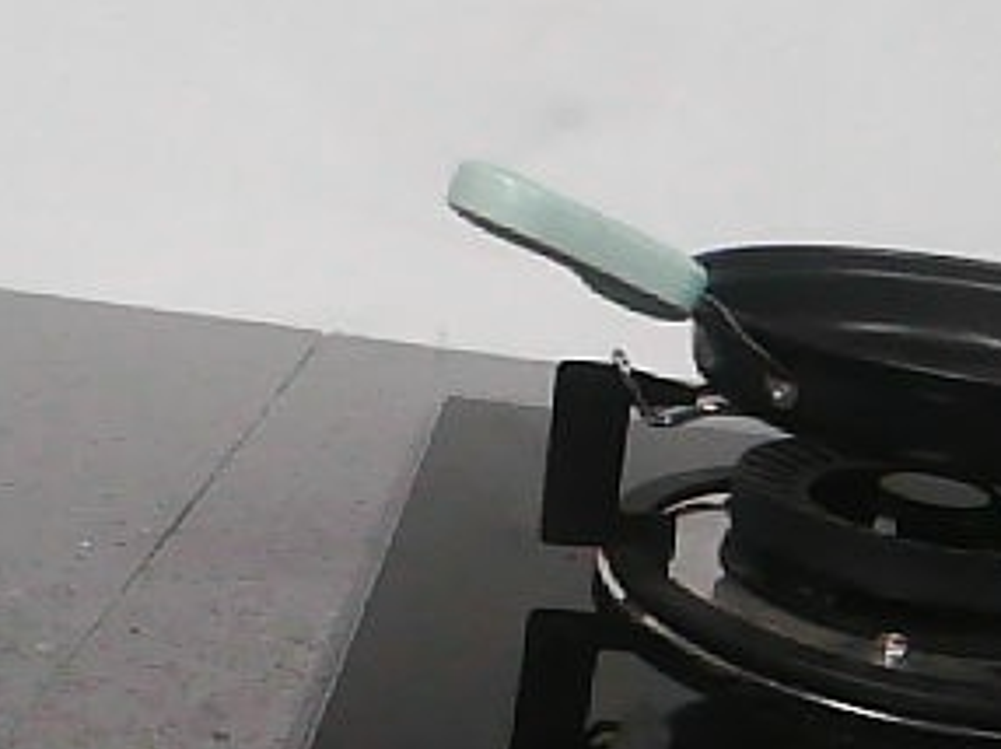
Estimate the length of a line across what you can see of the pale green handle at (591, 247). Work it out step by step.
True size: about 6.0 cm
Opposite edges: (452, 178), (696, 300)
Size in the image = sqrt((696 - 452)^2 + (300 - 178)^2) = 273 px
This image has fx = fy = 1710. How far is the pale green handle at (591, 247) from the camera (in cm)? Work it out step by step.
Depth = focal length * true size / size in the image = 1710 * 6.0 / 273 = 37.6 cm
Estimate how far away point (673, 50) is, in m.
0.693
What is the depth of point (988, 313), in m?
0.516
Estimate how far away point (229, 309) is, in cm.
72.9
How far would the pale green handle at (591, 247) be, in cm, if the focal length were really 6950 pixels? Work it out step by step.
Depth = focal length * true size / size in the image = 6950 * 6.0 / 273 = 152.7 cm
